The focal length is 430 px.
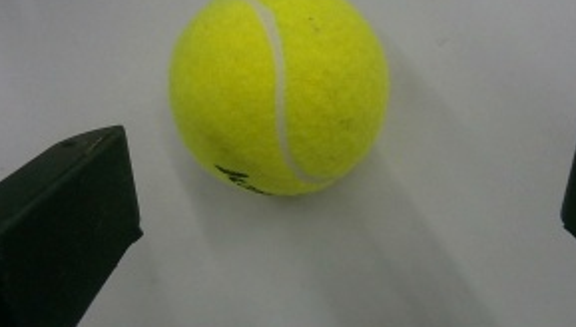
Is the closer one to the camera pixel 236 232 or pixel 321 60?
pixel 321 60

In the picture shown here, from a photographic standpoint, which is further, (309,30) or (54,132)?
(54,132)

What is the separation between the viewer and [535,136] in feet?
0.517

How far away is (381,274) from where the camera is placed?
0.144 metres

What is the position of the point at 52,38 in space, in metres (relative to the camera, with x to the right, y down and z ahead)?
(-0.107, -0.057, 0.204)

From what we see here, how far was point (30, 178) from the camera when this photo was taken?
73 millimetres

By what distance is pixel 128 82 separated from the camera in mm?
189

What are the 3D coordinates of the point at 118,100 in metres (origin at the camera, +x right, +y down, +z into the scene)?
(-0.070, -0.026, 0.185)

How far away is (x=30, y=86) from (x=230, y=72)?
5.08 inches

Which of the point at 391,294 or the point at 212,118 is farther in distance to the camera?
the point at 391,294

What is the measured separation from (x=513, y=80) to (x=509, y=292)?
3.32 inches

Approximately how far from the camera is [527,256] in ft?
0.460

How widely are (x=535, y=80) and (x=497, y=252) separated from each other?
0.075m

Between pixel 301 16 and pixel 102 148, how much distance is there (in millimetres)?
57

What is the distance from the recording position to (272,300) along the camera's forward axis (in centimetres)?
14.4

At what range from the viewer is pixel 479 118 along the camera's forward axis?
16.3 centimetres

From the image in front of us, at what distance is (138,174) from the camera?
0.556 feet
